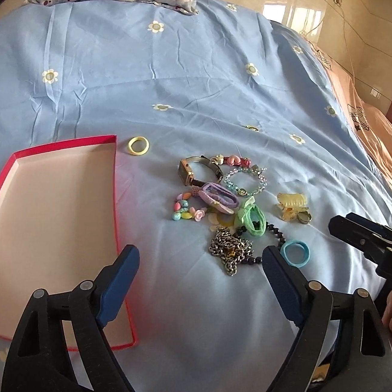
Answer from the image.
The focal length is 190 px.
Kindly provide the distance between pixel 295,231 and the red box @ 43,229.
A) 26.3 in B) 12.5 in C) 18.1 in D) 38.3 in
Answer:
B)
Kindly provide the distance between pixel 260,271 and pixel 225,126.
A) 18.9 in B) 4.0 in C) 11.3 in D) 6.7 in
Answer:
C)
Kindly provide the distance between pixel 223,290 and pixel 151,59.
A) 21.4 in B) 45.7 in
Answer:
A)
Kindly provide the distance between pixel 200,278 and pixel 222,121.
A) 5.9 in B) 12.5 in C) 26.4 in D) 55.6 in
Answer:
B)
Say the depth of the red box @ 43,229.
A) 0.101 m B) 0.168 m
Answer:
B)
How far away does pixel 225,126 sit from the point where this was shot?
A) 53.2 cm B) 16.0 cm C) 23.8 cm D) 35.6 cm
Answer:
D)
